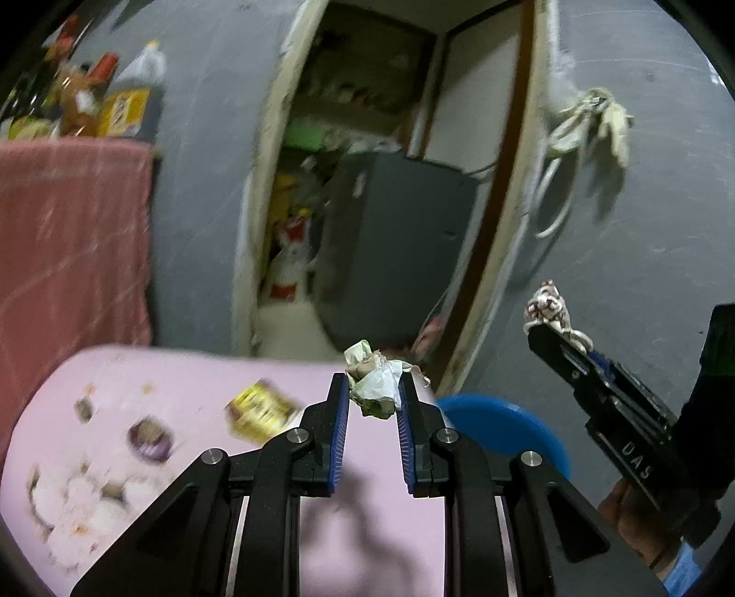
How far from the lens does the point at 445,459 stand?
0.07 meters

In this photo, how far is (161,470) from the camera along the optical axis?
5.80 inches

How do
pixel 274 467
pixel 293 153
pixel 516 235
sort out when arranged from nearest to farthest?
pixel 274 467
pixel 516 235
pixel 293 153

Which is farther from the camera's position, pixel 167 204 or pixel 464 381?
pixel 464 381

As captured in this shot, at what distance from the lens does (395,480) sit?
0.20 metres

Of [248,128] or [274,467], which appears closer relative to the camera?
[274,467]

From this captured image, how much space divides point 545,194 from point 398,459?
2.859 ft

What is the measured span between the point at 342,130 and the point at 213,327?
1580 millimetres

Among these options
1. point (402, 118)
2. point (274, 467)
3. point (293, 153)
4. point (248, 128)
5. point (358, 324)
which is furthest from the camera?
point (402, 118)

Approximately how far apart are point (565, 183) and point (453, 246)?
589mm

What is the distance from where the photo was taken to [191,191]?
471 mm

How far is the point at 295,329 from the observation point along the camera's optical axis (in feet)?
4.43

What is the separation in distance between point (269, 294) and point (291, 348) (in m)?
0.50

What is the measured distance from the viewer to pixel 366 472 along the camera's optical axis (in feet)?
0.67

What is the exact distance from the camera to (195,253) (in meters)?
0.54

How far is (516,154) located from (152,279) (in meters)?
1.07

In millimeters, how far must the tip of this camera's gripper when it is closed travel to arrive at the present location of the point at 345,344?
1113

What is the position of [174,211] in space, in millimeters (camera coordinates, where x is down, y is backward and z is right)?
(-210, -474, -418)

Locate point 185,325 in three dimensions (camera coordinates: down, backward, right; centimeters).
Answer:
(4.1, -59.7, -45.7)

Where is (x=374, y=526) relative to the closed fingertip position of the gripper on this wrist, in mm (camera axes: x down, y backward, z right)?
(120, -26, 4)

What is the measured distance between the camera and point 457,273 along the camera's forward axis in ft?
3.98

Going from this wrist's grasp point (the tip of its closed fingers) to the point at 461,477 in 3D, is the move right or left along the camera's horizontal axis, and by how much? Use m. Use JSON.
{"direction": "right", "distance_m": 0.024}

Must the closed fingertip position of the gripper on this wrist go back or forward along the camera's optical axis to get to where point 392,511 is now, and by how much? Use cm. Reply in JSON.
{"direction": "forward", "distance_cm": 4.0}

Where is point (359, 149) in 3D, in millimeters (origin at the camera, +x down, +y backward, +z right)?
(-1056, -1644, -58)

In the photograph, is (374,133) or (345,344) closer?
(345,344)

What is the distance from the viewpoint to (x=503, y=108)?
3.036ft

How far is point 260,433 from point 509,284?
85.2 centimetres
